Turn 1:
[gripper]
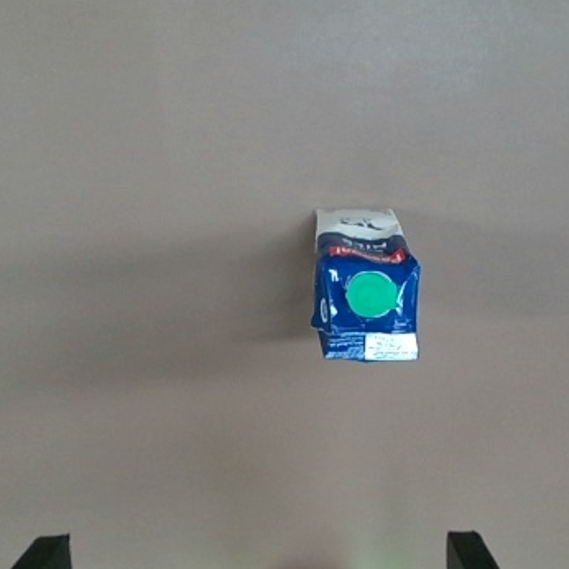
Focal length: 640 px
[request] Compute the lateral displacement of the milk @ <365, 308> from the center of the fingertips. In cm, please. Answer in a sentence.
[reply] The left/right displacement of the milk @ <365, 308> relative to the tool tip is 5.8 cm right.
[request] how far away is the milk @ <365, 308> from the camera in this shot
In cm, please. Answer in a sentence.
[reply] The z-distance from the camera to the milk @ <365, 308> is 44.0 cm.
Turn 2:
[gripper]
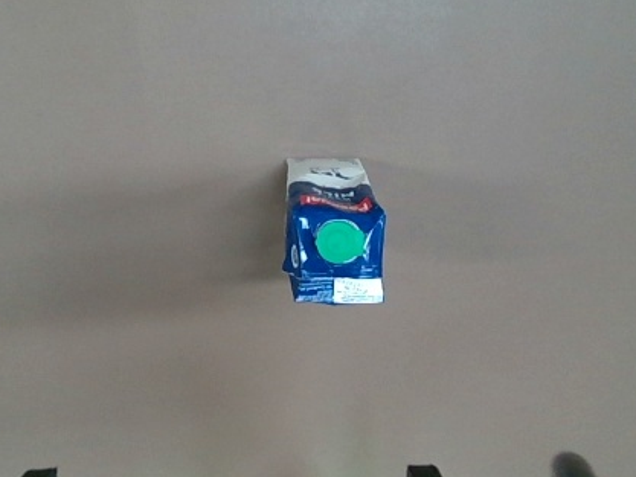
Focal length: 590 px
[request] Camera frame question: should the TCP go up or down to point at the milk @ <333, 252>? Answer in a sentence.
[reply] In the camera picture, the jaws need to travel toward the milk @ <333, 252> by going up.
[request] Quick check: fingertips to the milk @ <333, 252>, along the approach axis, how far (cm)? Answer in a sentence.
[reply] In the gripper's forward direction, the gap from the tips to the milk @ <333, 252> measures 27.0 cm.
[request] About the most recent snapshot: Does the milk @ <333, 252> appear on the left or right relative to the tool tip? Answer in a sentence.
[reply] Relative to the gripper, the milk @ <333, 252> is on the right.
